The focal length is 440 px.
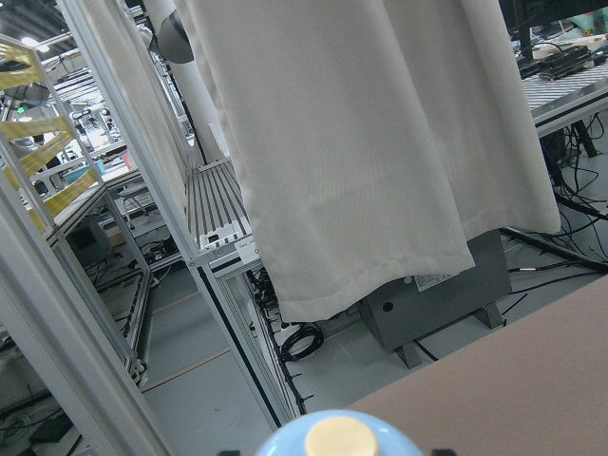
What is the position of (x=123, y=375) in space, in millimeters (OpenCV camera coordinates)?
(-113, 91, 275)

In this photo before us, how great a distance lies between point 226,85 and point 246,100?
0.141 feet

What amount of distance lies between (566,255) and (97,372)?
171.5cm

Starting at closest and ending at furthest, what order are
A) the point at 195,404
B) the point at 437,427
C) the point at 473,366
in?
the point at 437,427, the point at 473,366, the point at 195,404

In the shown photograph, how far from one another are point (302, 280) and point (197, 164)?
1234mm

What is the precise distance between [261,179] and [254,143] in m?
0.068

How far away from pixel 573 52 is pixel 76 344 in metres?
1.327

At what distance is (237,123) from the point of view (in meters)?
0.818

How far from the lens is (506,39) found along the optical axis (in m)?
0.815

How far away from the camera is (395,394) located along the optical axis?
1.085 ft

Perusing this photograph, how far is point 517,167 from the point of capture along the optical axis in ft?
3.030

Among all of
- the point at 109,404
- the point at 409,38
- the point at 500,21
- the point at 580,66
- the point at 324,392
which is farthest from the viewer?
the point at 324,392

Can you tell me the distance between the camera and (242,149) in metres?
0.836

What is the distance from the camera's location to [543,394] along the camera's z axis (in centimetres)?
28.7

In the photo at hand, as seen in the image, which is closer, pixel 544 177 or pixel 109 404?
pixel 109 404

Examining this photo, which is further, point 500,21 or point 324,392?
point 324,392

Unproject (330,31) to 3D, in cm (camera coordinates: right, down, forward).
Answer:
(4.8, -36.8, 81.8)

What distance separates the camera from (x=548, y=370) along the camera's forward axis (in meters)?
0.303

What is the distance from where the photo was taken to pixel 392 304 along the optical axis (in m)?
1.293

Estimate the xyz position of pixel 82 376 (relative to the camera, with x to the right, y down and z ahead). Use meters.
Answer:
(-0.125, 0.083, 0.248)

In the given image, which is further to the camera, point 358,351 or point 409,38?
point 358,351

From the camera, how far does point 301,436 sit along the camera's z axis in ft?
0.495

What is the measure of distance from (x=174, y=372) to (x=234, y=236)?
4.745ft
